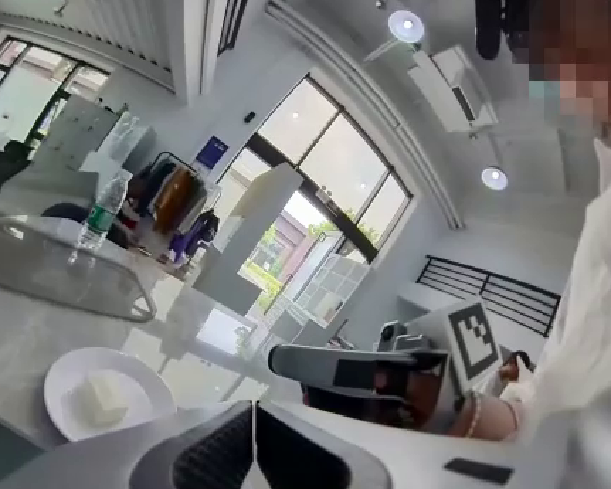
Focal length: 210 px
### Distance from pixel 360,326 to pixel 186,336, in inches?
about 184.7 in

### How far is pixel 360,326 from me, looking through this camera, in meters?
about 4.527 m

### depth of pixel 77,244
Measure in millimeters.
about 345 mm

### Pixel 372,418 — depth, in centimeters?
about 13.8 cm

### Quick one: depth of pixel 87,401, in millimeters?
about 96 mm

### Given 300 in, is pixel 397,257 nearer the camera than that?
yes

